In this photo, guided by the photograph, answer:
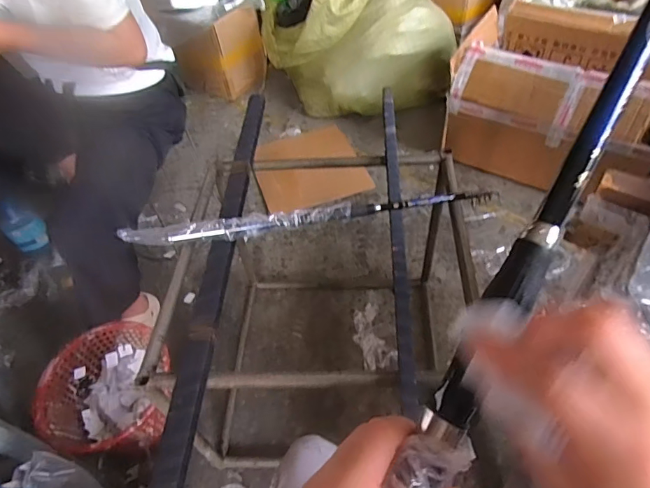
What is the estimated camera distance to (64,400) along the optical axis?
3.213 feet

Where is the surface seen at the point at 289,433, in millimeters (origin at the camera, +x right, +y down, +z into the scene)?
(-87, 459, 1073)

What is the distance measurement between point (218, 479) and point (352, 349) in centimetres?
45.0

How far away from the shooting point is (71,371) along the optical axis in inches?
39.93

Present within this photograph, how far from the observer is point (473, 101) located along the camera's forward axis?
1428 mm

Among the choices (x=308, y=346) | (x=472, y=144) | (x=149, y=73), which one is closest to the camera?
(x=149, y=73)

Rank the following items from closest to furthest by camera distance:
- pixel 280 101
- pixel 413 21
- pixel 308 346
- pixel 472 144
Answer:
pixel 308 346
pixel 472 144
pixel 413 21
pixel 280 101

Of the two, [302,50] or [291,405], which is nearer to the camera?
[291,405]

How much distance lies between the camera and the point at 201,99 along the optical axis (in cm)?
199.9

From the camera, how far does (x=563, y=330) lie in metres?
0.193

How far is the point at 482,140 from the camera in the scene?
1472 mm

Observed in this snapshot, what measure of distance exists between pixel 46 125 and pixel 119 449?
1047mm

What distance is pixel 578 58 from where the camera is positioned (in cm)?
156.9

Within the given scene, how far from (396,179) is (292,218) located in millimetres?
235

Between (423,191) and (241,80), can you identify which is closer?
(423,191)

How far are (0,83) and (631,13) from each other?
201.9 cm

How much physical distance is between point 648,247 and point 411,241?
0.953m

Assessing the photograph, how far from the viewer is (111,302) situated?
1.053 metres

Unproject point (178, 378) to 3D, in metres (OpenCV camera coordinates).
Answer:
(-0.223, 0.205, 0.673)

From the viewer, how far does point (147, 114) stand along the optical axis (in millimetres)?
1044

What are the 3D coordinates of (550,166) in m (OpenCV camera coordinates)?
(0.703, -0.241, 1.377)

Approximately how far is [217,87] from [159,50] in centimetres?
93.9

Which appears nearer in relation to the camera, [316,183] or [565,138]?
[565,138]
